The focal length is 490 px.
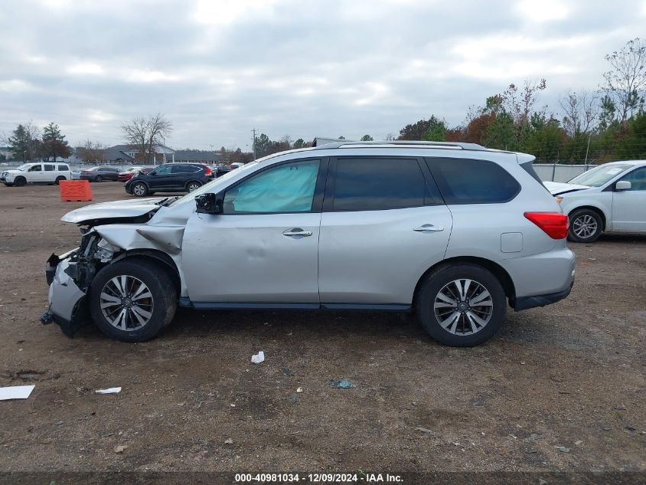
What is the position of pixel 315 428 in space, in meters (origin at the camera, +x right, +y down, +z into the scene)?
(-0.05, 1.23, 3.21)

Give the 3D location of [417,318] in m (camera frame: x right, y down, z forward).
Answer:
(0.94, 0.75, 4.82)

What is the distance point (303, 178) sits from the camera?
14.9ft

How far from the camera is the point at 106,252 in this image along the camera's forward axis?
460 cm

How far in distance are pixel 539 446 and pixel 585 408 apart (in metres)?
0.69

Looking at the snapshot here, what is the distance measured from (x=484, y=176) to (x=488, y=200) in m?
0.24

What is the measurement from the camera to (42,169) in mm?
34734

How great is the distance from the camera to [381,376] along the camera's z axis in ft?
12.9

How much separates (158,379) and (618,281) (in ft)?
20.5

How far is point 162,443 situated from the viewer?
120 inches

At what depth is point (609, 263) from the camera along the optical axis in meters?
8.02

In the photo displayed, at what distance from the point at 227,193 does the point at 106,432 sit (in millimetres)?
2222

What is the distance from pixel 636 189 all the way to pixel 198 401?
9.44m

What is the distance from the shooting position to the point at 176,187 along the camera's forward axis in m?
23.9

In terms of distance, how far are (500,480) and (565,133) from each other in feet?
96.2

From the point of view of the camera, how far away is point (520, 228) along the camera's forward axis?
4271mm

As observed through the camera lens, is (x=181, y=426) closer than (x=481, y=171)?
Yes

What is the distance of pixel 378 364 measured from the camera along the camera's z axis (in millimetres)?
4161

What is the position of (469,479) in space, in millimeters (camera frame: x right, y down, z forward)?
(818, 1319, 2708)

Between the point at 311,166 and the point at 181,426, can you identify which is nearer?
the point at 181,426

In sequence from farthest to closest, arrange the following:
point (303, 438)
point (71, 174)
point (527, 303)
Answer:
point (71, 174), point (527, 303), point (303, 438)

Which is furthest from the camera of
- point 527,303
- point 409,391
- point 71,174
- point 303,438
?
point 71,174

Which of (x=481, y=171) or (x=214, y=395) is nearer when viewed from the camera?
(x=214, y=395)
